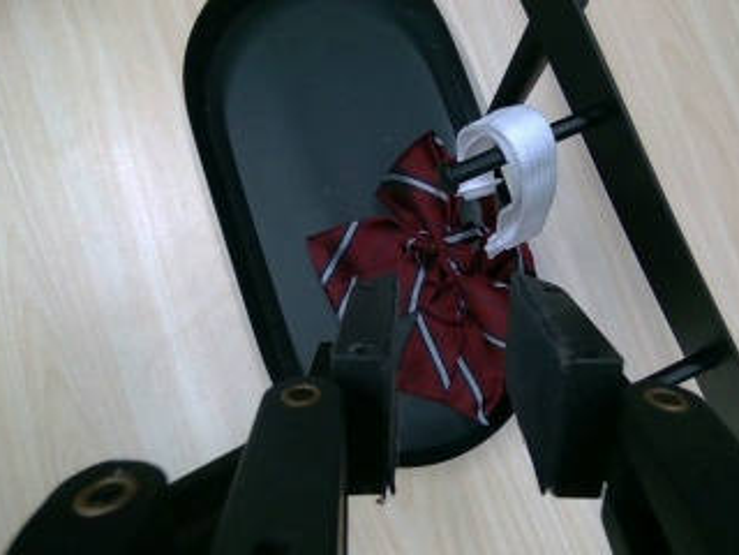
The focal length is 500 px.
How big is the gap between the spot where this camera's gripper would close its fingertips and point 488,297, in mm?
141

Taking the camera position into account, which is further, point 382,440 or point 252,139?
point 252,139

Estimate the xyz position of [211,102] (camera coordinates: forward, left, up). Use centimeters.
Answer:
(31.0, 9.5, 10.6)

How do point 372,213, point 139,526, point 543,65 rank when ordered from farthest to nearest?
1. point 372,213
2. point 543,65
3. point 139,526

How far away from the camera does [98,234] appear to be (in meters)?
0.308

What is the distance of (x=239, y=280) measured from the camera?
302 millimetres

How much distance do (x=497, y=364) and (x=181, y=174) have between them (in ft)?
0.711

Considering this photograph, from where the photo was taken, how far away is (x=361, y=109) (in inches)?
12.08

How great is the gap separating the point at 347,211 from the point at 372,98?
0.072 metres

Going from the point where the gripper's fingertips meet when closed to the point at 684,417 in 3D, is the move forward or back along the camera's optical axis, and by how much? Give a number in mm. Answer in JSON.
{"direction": "back", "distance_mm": 52}

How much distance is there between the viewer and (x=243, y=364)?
300 mm

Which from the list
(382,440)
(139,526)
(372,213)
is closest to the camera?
(139,526)

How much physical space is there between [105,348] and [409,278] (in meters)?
0.182

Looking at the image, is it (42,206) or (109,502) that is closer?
(109,502)

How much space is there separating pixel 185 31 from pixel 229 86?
0.047 m

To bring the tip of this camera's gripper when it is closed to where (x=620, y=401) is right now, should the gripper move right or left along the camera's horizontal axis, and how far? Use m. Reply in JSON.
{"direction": "right", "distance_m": 0.018}

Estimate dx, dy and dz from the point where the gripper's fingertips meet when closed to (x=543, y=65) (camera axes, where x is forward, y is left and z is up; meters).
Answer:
(0.049, -0.041, 0.076)

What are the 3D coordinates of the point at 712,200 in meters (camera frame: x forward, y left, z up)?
(0.301, -0.217, 0.049)

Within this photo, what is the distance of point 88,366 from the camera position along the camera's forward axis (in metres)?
0.302

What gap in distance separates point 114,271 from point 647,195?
0.290m

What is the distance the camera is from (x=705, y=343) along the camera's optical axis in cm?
11.8

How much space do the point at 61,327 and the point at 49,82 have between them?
0.149m

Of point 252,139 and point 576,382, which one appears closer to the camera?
point 576,382

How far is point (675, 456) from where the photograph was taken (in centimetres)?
5.4

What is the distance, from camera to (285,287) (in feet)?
0.987

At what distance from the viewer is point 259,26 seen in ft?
1.024

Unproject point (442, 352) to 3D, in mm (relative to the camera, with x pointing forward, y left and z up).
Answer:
(287, -42, -43)
